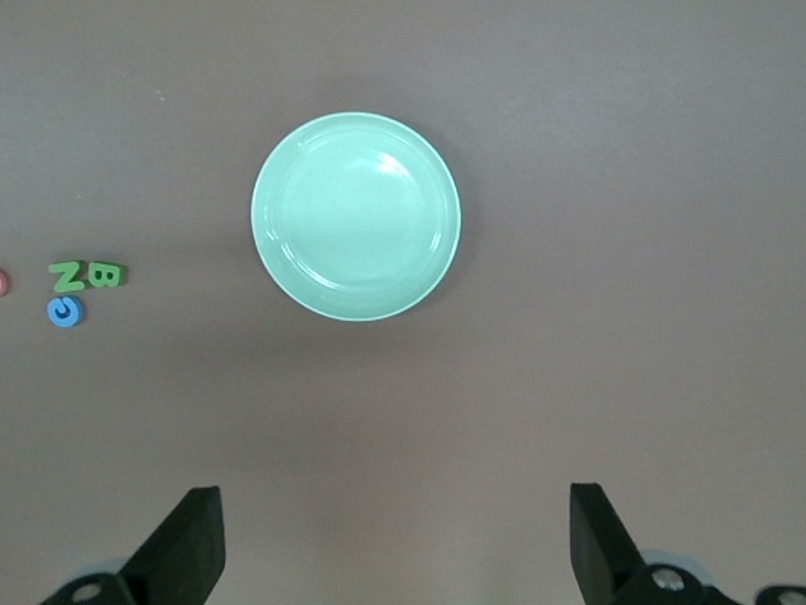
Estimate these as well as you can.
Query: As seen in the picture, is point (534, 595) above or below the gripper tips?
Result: below
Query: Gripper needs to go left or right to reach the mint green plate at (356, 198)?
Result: left
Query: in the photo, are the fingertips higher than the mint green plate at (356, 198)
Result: no
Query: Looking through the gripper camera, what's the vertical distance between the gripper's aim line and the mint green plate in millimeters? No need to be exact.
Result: 92 mm up
